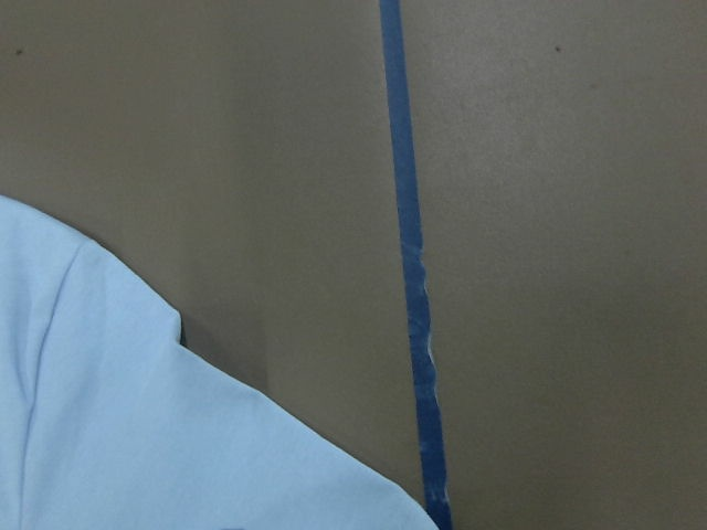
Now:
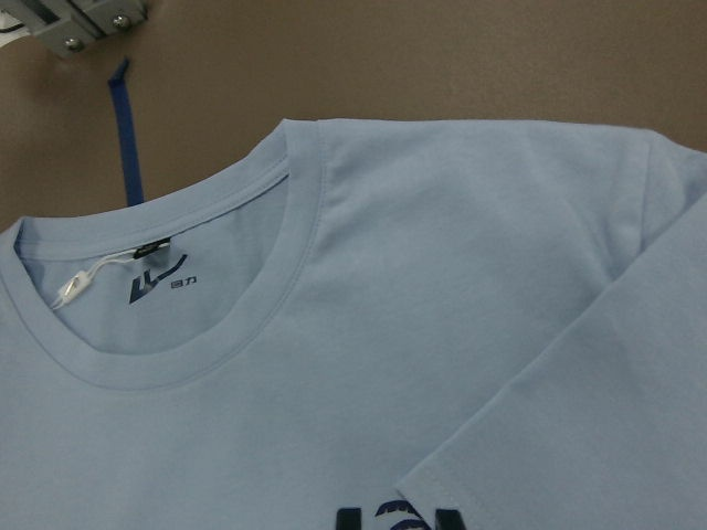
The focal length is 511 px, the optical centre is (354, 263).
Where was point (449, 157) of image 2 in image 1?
out of view
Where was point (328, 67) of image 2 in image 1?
out of view
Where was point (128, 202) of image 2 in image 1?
out of view
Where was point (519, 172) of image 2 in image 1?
[11, 247]
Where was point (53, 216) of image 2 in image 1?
out of view
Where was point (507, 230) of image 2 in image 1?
out of view
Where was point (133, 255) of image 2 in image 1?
out of view
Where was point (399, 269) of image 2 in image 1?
out of view
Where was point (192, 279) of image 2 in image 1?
out of view
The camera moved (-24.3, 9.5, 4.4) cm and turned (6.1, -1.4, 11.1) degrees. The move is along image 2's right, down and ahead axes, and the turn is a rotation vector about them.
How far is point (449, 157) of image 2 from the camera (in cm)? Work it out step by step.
Match in image 1: out of view, so can't triangulate
Estimated depth ≈ 23.7 cm
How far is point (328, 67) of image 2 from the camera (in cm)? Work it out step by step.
Match in image 1: out of view, so can't triangulate
Estimated depth ≈ 26.8 cm
